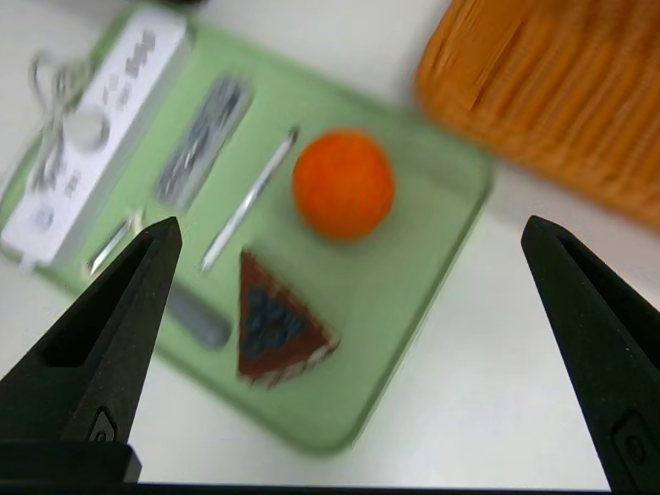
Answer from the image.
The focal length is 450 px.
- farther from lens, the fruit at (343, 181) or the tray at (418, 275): tray
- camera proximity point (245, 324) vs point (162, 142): point (245, 324)
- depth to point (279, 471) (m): 0.319
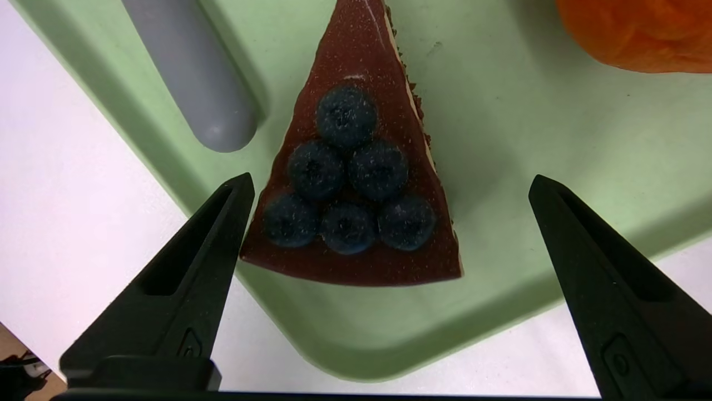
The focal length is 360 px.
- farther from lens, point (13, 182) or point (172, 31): point (13, 182)
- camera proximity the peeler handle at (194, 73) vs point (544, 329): peeler handle at (194, 73)
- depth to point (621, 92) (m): 0.132
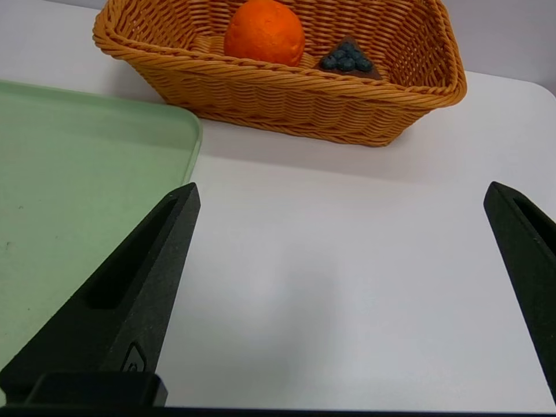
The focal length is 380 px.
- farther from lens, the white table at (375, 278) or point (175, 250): white table at (375, 278)
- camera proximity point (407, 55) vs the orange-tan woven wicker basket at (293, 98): orange-tan woven wicker basket at (293, 98)
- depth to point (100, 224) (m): 0.293
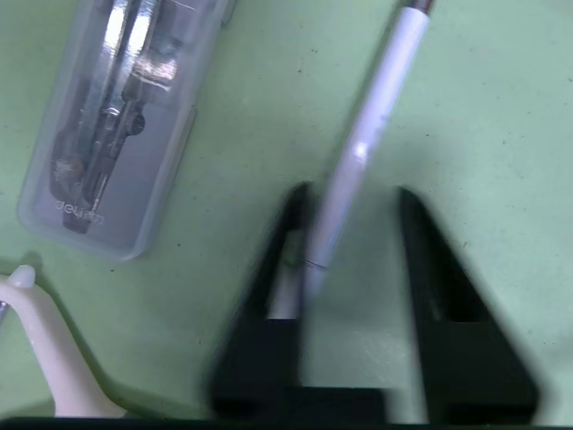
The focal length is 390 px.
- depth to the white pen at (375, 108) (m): 0.116
